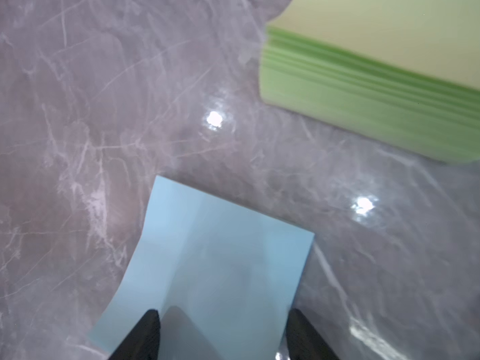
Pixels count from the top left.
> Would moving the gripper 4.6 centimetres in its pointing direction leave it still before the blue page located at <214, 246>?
Nope.
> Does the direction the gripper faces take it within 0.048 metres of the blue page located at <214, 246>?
Yep.
